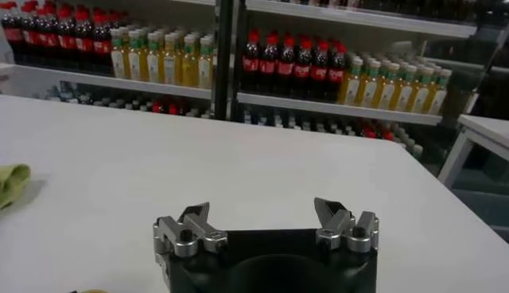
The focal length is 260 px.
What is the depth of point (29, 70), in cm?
106.7
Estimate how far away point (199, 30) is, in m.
1.260
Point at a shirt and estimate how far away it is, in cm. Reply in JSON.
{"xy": [10, 183], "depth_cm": 33.2}
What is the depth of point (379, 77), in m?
1.065
